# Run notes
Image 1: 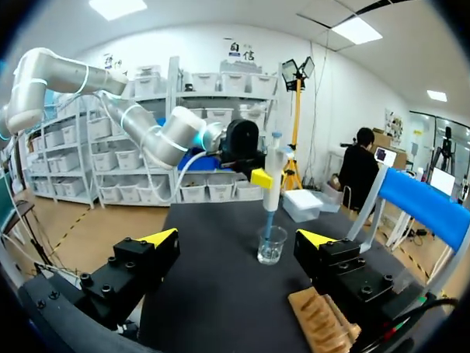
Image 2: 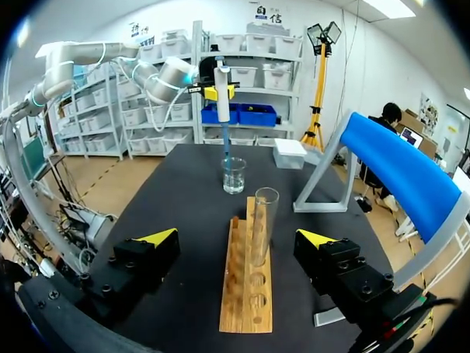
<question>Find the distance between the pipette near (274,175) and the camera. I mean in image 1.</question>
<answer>0.27 m.</answer>
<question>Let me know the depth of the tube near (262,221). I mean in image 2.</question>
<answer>0.15 m.</answer>
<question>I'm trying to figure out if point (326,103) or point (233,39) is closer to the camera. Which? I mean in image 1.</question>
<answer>Point (233,39).</answer>
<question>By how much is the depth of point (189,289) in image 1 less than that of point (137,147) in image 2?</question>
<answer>1.77 m.</answer>
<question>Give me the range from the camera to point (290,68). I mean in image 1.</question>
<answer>1.56 m.</answer>
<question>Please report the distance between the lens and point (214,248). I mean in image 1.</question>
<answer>0.42 m.</answer>
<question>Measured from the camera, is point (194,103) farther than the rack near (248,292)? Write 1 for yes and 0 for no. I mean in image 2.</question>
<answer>1</answer>
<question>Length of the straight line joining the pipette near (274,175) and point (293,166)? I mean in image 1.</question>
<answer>1.86 m.</answer>
